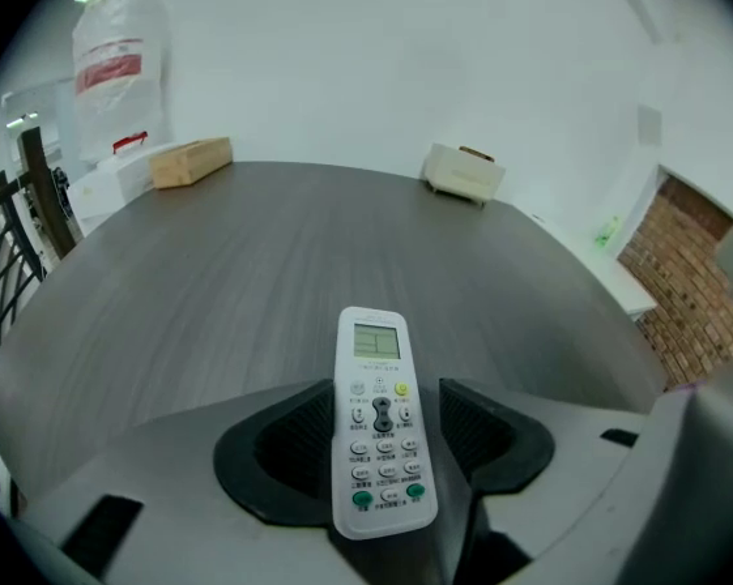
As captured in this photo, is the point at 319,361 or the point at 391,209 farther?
the point at 391,209

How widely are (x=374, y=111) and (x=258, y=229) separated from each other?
49.8 cm

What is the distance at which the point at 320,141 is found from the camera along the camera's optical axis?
490 millimetres

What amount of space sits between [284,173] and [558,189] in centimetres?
106.0

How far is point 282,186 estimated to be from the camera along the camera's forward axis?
0.360 meters

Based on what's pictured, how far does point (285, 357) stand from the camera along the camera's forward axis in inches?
5.11

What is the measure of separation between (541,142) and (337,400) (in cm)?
95.5

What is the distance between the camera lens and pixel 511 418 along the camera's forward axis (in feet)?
0.142

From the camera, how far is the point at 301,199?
1.047 feet

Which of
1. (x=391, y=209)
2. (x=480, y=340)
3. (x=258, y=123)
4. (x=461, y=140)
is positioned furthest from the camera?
(x=461, y=140)

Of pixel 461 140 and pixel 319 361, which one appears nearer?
pixel 319 361

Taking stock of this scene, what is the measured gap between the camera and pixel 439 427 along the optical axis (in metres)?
0.107

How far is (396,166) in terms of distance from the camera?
55.3cm

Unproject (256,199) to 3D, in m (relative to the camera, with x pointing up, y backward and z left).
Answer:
(0.159, -0.302, 0.193)

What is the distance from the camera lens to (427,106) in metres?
0.418

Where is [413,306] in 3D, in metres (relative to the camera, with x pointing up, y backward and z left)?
(-0.013, -0.180, -0.044)

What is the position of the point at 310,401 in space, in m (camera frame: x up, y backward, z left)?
(-0.043, -0.071, 0.022)

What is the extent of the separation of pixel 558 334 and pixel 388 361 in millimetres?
224

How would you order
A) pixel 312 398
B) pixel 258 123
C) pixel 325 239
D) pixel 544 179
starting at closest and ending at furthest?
pixel 312 398 → pixel 325 239 → pixel 258 123 → pixel 544 179

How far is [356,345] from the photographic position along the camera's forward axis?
0.430ft

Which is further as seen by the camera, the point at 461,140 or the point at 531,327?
the point at 461,140

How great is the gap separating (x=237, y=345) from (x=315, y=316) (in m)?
0.063

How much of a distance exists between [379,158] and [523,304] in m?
0.568
